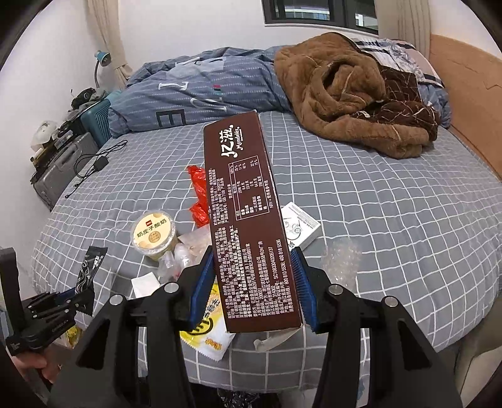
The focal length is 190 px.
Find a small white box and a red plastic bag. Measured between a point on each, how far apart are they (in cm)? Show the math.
Small white box: at (302, 228), depth ≈ 30.0 cm
Red plastic bag: at (199, 211), depth ≈ 33.9 cm
Gap across the image ≈ 17.7 cm
Depth gap = 33.9 - 30.0 = 3.9 cm
Straight-line distance = √(gap across the image² + depth gap²) = √(17.7² + 3.9²) = 18.1 cm
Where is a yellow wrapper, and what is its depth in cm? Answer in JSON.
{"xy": [210, 337], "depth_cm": 20.0}
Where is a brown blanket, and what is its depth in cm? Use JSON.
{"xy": [342, 97], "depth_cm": 55.1}
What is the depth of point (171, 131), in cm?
76.8
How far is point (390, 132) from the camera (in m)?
0.43
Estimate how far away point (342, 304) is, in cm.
6.4
